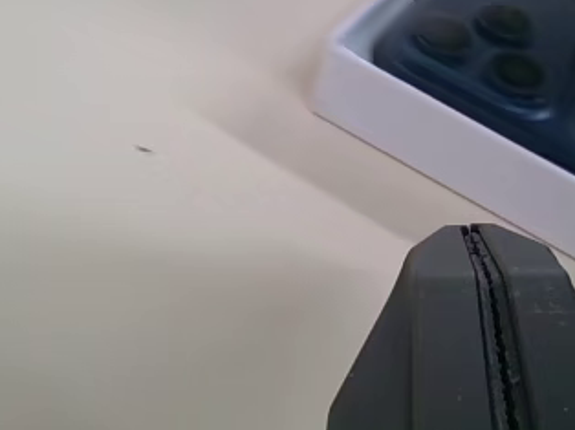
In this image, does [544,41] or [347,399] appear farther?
[544,41]

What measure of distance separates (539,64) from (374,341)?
0.121m

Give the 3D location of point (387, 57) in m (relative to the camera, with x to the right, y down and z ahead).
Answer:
(0.023, -0.037, 0.167)

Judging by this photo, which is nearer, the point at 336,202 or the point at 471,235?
the point at 471,235

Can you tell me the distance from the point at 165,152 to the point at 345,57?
46mm

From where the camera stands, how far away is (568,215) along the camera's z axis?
15.4 centimetres

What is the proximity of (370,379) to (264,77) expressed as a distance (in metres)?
0.131

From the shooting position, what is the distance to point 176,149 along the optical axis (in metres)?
0.168

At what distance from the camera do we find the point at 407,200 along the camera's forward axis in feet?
0.550

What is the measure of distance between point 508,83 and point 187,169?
0.077 m

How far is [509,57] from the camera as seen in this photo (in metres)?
0.169

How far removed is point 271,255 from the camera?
0.502 feet

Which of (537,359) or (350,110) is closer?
(537,359)

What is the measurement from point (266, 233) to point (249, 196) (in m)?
0.011

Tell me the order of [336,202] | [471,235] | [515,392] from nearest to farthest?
[515,392] → [471,235] → [336,202]

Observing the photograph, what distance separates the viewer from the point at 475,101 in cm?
16.0

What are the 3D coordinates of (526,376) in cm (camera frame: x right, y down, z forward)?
(2.1, 1.5, 6.3)

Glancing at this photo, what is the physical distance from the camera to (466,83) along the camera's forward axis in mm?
163

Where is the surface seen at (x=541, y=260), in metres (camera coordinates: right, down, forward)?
(0.028, 0.005, 0.078)

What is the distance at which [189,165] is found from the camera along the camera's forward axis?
166 millimetres

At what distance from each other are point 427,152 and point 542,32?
0.050m

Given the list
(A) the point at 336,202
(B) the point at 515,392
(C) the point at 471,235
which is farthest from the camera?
(A) the point at 336,202

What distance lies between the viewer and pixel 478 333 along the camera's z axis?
0.068 m
